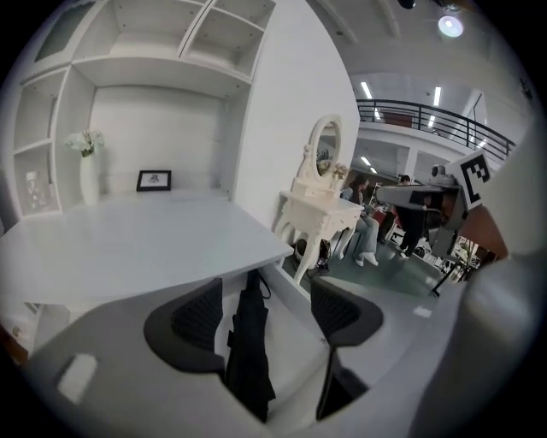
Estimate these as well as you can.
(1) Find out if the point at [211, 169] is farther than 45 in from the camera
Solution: no
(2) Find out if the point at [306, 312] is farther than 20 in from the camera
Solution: no
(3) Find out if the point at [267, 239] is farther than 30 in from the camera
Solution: no
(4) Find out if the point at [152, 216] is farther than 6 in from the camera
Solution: yes
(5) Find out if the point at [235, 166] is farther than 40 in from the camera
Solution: no
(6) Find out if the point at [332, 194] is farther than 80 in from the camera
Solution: no
